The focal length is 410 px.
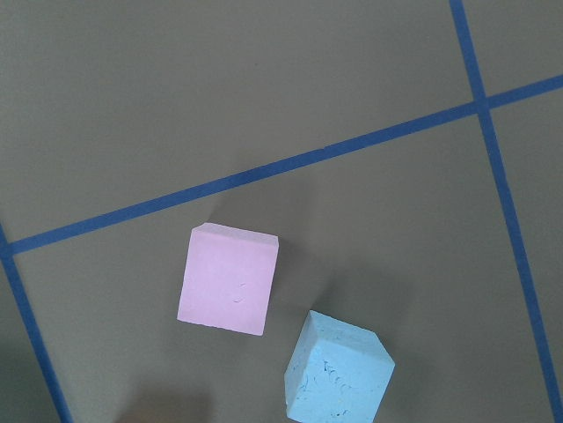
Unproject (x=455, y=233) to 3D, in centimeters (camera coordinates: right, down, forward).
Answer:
(14.1, 1.7, 33.1)

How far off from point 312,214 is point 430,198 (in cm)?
9.6

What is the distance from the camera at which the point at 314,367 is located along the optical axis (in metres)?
0.279

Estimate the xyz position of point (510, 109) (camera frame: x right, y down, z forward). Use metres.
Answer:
(0.182, -0.082, 0.324)

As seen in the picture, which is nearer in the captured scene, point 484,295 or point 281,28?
point 281,28

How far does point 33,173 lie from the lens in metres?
0.317

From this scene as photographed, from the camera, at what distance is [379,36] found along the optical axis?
317mm

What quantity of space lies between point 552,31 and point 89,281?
41.8cm

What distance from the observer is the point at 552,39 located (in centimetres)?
32.1

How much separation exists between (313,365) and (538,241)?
21.3 cm

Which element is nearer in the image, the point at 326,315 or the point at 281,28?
the point at 281,28

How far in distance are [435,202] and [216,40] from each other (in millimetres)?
214

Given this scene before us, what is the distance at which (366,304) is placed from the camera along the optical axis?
0.334 meters

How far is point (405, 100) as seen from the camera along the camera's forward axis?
1.054ft

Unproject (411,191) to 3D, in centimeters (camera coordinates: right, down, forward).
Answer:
(10.4, -1.7, 32.8)

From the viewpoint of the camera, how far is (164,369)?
33.3 centimetres

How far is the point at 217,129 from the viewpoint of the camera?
319 millimetres

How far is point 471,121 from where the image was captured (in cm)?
32.4

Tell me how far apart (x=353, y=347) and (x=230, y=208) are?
0.139 m
